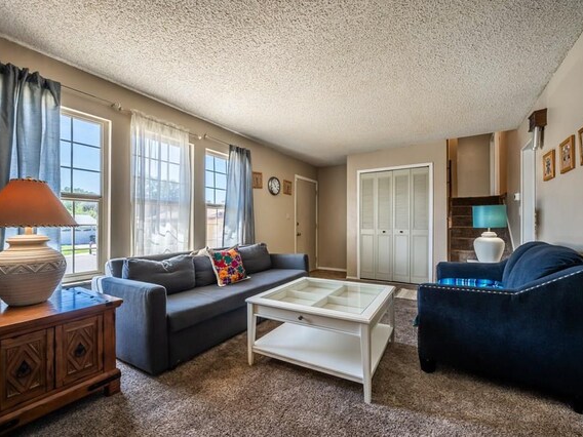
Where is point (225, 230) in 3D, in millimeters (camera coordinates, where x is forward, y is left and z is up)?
(3729, 906, -162)

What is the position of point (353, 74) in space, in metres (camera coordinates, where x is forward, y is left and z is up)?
(2.38, -0.54, 1.26)

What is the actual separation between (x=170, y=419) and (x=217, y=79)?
2.55m

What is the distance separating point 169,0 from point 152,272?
194 centimetres

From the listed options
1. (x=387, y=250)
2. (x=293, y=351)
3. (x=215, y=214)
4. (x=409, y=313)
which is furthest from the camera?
(x=387, y=250)

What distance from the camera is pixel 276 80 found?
8.16ft

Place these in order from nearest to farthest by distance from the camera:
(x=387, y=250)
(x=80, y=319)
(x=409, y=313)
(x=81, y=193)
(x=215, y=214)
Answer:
1. (x=80, y=319)
2. (x=81, y=193)
3. (x=409, y=313)
4. (x=215, y=214)
5. (x=387, y=250)

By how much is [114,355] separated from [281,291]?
119cm

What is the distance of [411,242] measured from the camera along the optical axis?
4.55 metres

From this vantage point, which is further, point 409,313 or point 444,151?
point 444,151

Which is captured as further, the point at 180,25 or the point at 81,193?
the point at 81,193

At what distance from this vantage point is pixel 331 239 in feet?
20.1

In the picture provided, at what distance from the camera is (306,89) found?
2661 millimetres

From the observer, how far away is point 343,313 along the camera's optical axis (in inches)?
65.9

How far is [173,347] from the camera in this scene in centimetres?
195

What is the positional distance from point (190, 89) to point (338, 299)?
7.91 feet

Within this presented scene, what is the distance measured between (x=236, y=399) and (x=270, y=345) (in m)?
0.44

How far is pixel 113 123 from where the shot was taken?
259cm

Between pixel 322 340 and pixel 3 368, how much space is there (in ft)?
5.89

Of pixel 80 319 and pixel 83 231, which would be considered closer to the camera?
pixel 80 319

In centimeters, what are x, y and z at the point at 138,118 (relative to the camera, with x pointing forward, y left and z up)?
(273, 153, 100)

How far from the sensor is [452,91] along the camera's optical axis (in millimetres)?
2707

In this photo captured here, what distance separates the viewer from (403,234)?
182 inches
